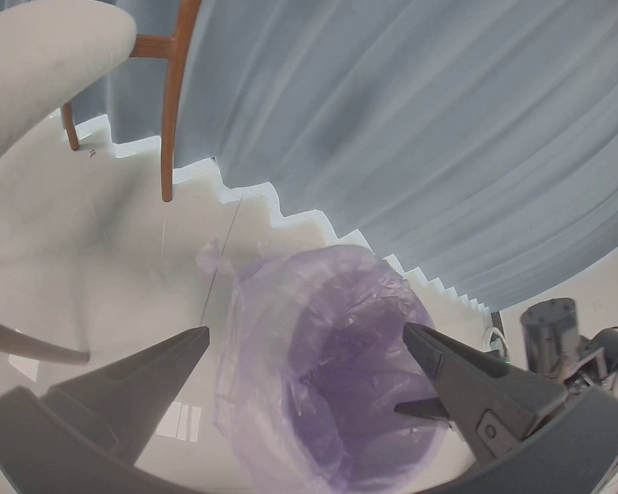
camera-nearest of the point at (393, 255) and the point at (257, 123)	The point at (257, 123)
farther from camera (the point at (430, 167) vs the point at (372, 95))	The point at (430, 167)
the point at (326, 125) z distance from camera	45.1cm
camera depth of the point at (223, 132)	49.3cm
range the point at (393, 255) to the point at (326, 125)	64.1cm
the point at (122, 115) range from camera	34.3cm
